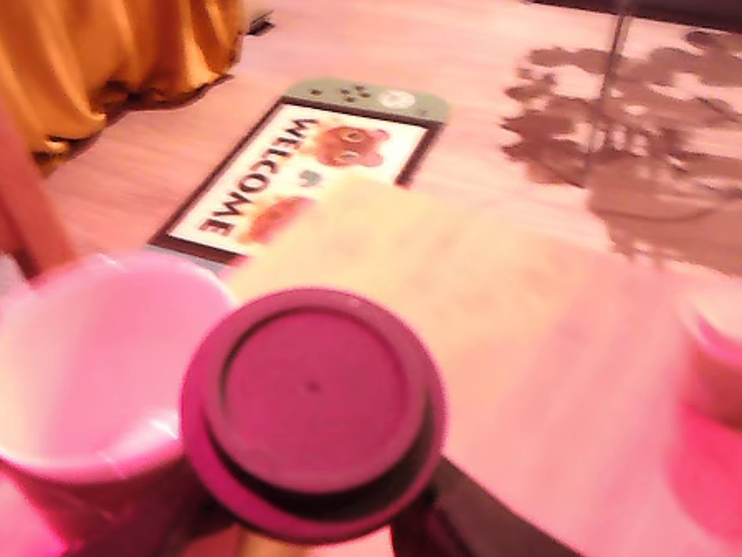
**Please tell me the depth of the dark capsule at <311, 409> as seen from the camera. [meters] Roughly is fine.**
About 0.10 m

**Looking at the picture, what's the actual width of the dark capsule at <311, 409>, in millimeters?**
About 35 mm

